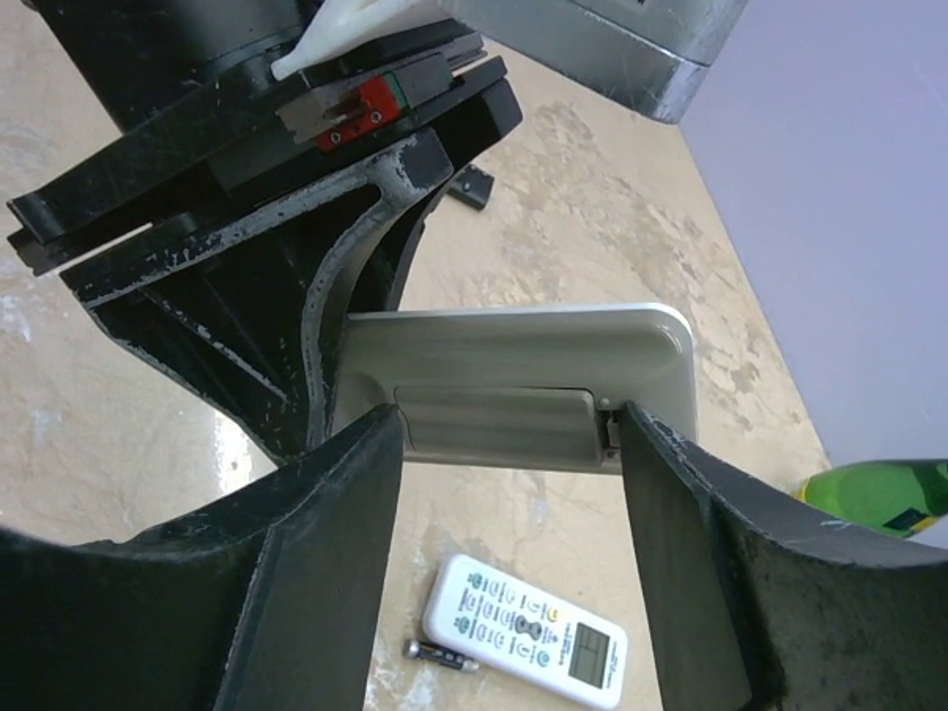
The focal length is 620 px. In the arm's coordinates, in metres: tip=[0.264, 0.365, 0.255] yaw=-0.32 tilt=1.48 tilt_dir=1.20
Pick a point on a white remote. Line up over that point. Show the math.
White remote: pixel (484, 615)
Spot straight below the gripper: (478, 442)
Offset right in the image ≈ 0.103 m
Offset up in the image ≈ -0.004 m
Image right, in the arm's axes = (cos(yaw), sin(yaw)) = (cos(-0.32), sin(-0.32)) = (0.949, -0.315)
Image up, in the arm's axes = (-sin(yaw), cos(yaw)) = (0.315, 0.949)
Move = offset right × image right + offset up × image up = 0.103 × (0.949, -0.315) + (-0.004) × (0.315, 0.949) = (0.096, -0.036) m
Target = tip + move = (0.264, 0.365) + (0.096, -0.036) = (0.360, 0.329) m
Length of the move = √(0.096² + (-0.036)²) = 0.103 m
Lined up before the move (within 0.02 m)? 0.103 ≥ 0.02, so no
